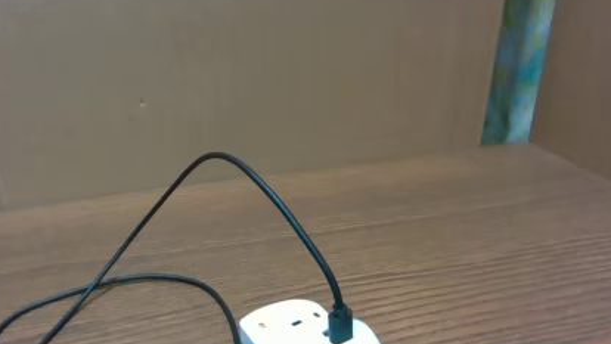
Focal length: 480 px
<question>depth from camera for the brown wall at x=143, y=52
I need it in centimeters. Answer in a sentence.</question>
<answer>The brown wall at x=143, y=52 appears at a camera distance of 54 centimeters.</answer>
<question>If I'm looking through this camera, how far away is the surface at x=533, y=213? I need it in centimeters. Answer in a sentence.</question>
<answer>The distance between the lens and the surface at x=533, y=213 is 53 centimeters.</answer>
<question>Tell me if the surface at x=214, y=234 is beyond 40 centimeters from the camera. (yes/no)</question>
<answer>Yes</answer>
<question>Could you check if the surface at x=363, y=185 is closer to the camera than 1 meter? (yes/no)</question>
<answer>Yes</answer>
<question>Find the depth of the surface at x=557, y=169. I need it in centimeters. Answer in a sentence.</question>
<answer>The camera sees the surface at x=557, y=169 at a depth of 63 centimeters.</answer>
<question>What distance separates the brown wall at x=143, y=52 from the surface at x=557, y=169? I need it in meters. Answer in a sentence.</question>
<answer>The real-world distance between the brown wall at x=143, y=52 and the surface at x=557, y=169 is approximately 0.52 meters.</answer>
